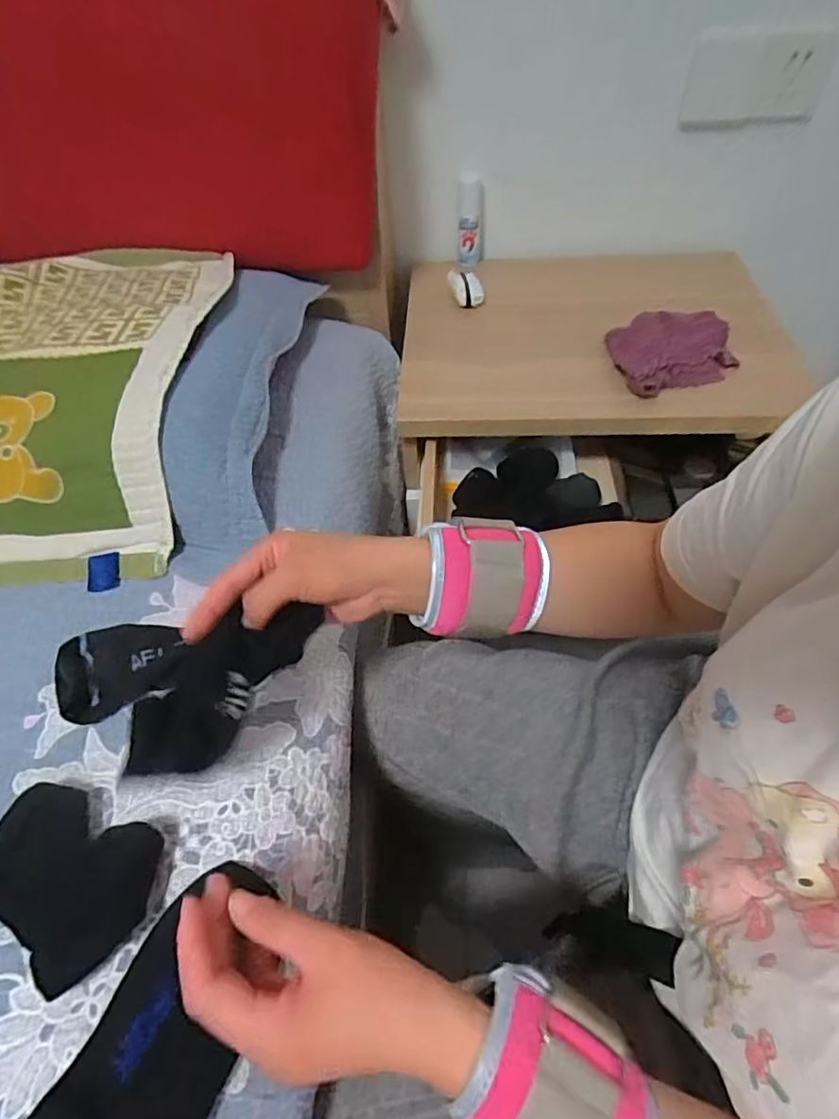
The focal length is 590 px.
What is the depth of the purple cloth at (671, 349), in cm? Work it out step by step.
Opposite edges: (609, 357), (736, 358)
True span ≈ 15.9 cm
Apparent span = √((736 − 609)² + (358 − 357)²) = 127 px
Depth = focal length × true span ÷ apparent span = 590 × 15.9 ÷ 127 = 73.9 cm
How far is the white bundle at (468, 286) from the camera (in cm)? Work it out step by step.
Opposite edges: (465, 270), (465, 309)
True span ≈ 5.8 cm
Apparent span = 309 − 270 = 39 px
Depth = focal length × true span ÷ apparent span = 590 × 5.8 ÷ 39 = 87.7 cm
